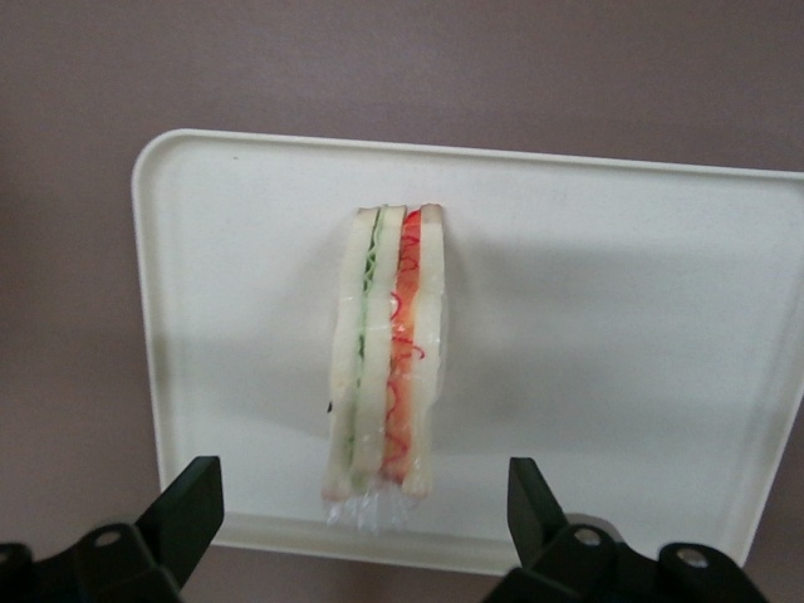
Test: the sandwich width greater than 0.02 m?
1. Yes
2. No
1
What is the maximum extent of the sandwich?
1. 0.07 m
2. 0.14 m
2
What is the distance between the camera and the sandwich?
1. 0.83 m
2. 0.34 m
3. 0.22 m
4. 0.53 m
3
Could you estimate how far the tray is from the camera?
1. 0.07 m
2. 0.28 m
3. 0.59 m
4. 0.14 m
2
